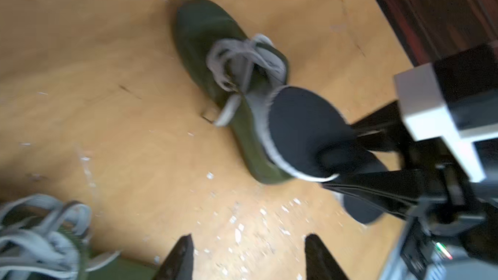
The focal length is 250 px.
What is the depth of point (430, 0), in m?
0.57
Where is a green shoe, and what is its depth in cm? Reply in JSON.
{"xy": [236, 67], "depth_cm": 27.6}
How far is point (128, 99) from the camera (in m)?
0.30
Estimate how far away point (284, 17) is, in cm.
45.0
